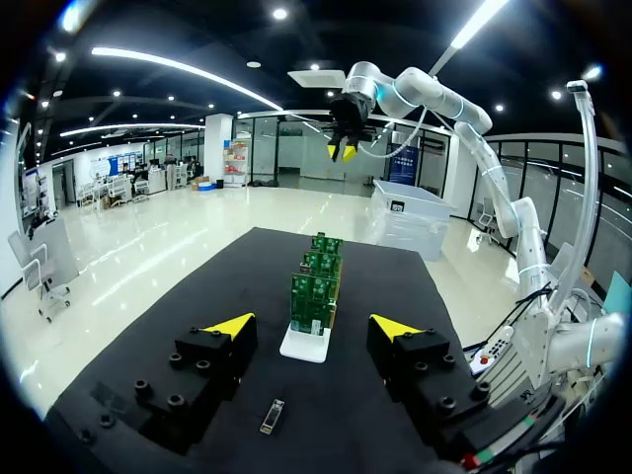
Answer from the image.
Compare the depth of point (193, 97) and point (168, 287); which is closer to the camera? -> Point (168, 287)
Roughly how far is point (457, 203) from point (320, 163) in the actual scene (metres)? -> 3.95 meters
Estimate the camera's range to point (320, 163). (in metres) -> 5.47 meters
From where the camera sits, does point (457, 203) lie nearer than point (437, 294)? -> No
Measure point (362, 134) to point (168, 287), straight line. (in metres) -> 1.94 meters
